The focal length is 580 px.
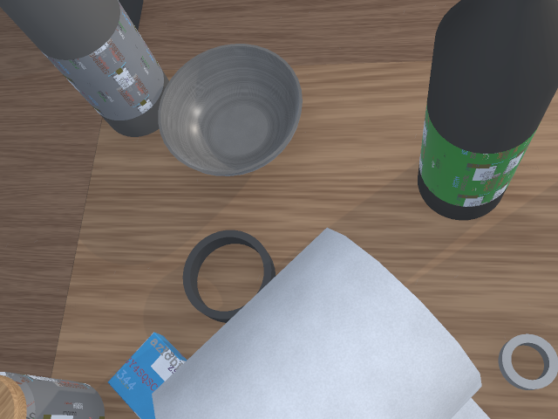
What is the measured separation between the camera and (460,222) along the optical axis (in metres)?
0.579

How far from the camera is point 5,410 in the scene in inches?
17.35

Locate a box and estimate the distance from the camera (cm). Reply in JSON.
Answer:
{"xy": [146, 374], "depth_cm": 55.4}

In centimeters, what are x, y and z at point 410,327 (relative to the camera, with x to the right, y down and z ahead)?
(5.1, 4.6, 22.2)

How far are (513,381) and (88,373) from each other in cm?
41.0

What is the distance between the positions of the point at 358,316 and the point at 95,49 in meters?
0.415

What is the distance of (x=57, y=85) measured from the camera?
1.872m

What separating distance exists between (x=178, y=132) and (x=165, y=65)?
1.269 metres

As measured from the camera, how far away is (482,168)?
1.510 ft

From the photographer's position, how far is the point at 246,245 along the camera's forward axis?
0.610 metres

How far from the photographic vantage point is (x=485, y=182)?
1.604 ft

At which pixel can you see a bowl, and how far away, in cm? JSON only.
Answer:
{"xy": [230, 109], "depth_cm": 66.7}

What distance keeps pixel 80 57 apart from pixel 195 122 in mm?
157

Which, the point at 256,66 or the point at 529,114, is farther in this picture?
the point at 256,66

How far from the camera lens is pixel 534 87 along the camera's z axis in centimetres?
35.9

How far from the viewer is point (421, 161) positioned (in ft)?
1.772

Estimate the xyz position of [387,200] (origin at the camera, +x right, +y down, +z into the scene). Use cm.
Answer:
(11.3, -1.0, 60.0)

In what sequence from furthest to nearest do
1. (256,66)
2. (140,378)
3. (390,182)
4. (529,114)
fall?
(256,66) > (390,182) > (140,378) > (529,114)

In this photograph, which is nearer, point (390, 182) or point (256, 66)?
point (390, 182)
